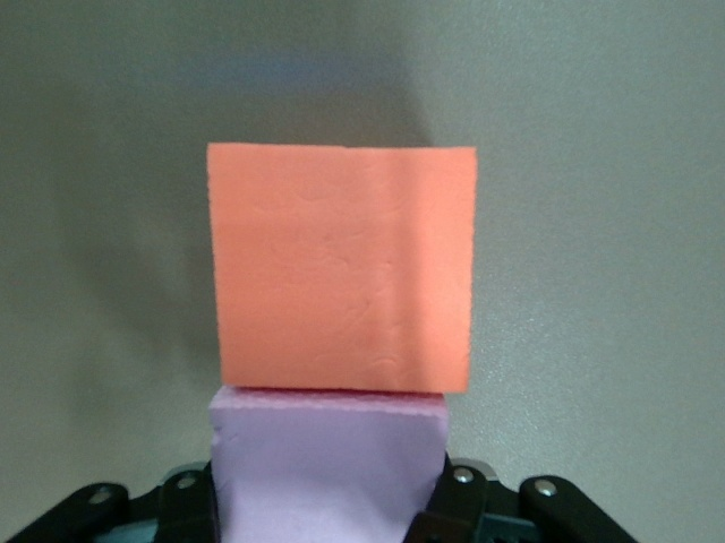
Check which of the spot at pixel (369, 236) and the spot at pixel (313, 29) is farther from the camera.
spot at pixel (313, 29)
What's the z-distance of the spot at pixel (442, 186) from the camera? [centimeters] Round it. Leave out the unit.
10
Along the viewing direction, how far away is the spot at pixel (611, 337)? [centimeters] Round it. Leave out the unit.
16
Work out whether the spot at pixel (425, 170) or the spot at pixel (322, 41) is the more distant one.
spot at pixel (322, 41)
